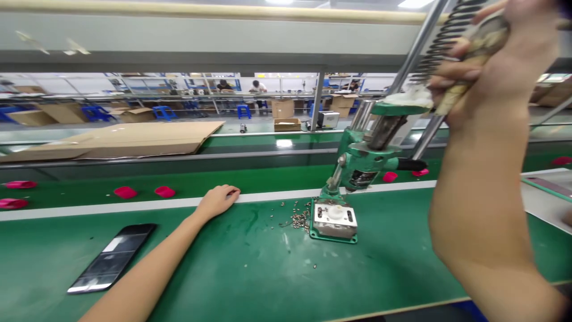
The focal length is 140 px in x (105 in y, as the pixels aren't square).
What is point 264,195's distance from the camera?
0.477 meters

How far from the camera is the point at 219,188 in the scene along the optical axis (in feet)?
1.455

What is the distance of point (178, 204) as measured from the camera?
383mm

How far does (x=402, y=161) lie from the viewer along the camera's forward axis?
21.8 centimetres

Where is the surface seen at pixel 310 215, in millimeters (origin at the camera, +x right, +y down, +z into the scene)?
(59, 200, 394)

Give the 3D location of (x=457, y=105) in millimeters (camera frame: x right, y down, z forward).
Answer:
(205, -92, 169)

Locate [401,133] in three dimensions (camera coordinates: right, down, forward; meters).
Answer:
(0.253, -0.086, 0.316)

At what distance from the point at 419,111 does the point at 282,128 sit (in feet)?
3.078

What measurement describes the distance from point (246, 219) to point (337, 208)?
250 millimetres

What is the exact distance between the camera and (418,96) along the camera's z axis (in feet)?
0.424

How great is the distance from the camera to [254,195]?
47.1cm

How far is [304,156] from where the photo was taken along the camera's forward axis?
123.2 centimetres

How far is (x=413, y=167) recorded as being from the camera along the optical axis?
0.739 feet

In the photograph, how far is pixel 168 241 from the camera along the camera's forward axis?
29.1 centimetres
